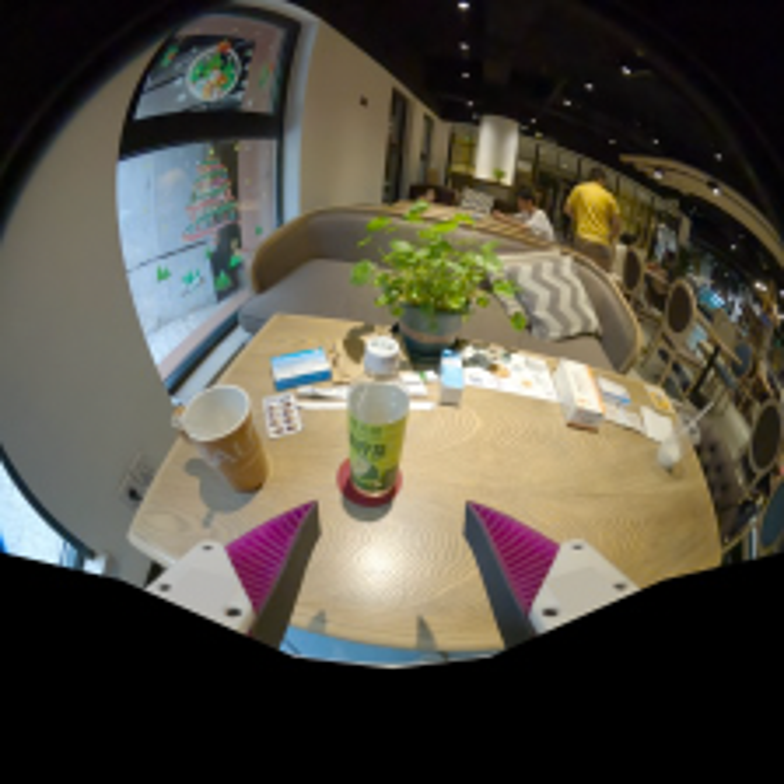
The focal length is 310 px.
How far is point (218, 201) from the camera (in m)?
0.99
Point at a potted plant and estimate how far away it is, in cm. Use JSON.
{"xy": [435, 285], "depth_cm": 51.0}
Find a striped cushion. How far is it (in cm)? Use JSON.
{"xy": [558, 306], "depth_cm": 119.6}
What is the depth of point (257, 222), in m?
1.36
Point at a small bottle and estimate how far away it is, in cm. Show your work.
Position in the image: (376, 407)
Endpoints: (348, 416), (407, 416)
Size in pixels = 407 - 348 = 59 px
Physical size: about 5.6 cm
Depth = focal length * physical size / size in pixels = 310 * 5.6 / 59 = 29.4 cm
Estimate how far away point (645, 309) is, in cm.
217.7
